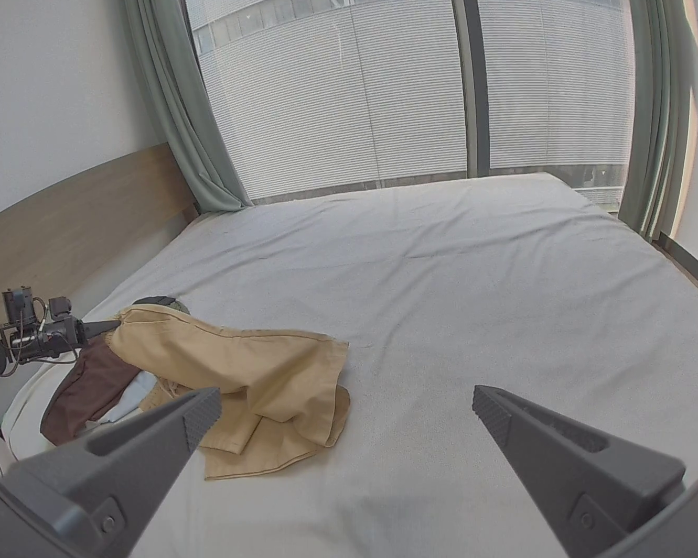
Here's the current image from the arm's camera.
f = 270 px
Prompt: Are the camera and the point at 285,218 separated by more than 60 centimetres? (yes/no)
Response: Yes.

Prompt: camera to the point at 460,61 distance pls
Response: Approximately 102.1 centimetres.

Prompt: I'd like to know how much farther the point at 380,155 is than the point at 458,309 from where the camera is.
Response: Approximately 80.0 centimetres.

Prompt: Please compute the straight-line distance between the point at 380,155 and the point at 210,189.
Response: Approximately 94.2 centimetres.

